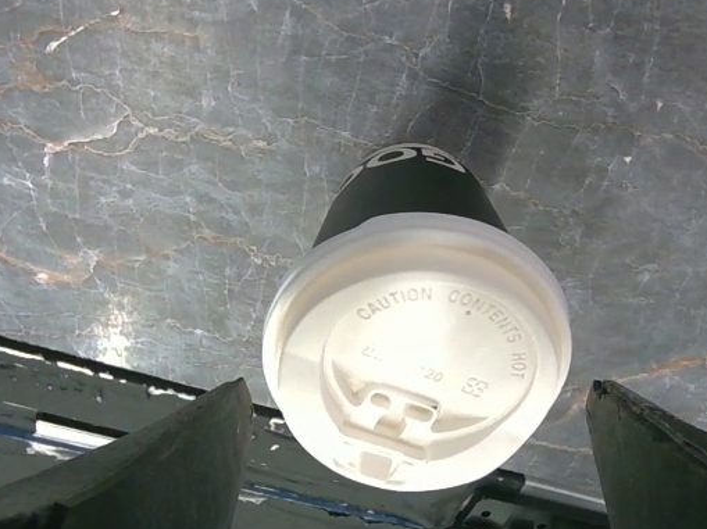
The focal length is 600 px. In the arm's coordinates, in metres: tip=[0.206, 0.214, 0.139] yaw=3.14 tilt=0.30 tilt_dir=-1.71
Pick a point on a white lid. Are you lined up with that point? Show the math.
White lid: at (417, 326)
Spot straight below the gripper: (417, 367)
Gap right in the picture ≈ 0.001 m
Gap up in the picture ≈ 0.013 m
Picture right, in the arm's axes = (cos(yaw), sin(yaw)) = (cos(3.14), sin(3.14)) = (-1.000, 0.002)
Picture up, in the arm's axes = (-sin(yaw), cos(yaw)) = (-0.002, -1.000)
Move = gap right · picture right + gap up · picture up = 0.001 · (-1.000, 0.002) + 0.013 · (-0.002, -1.000) = (-0.001, -0.013) m
New position = tip + move = (0.206, 0.214) + (-0.001, -0.013) = (0.205, 0.201) m
Distance to move = √((-0.001)² + (-0.013)²) = 0.013 m
Lined up (within 0.02 m)? 0.013 < 0.02, so yes
